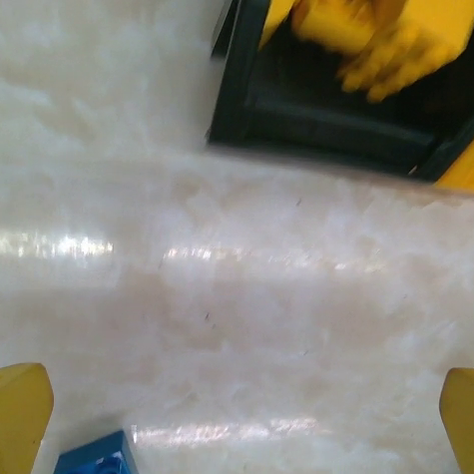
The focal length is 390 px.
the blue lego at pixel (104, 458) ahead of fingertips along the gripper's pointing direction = 5 centimetres
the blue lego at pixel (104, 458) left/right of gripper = Left
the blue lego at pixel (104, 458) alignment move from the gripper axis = 6 centimetres to the left, 9 centimetres down
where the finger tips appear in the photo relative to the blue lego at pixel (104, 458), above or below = Above
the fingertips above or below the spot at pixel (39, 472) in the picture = Above
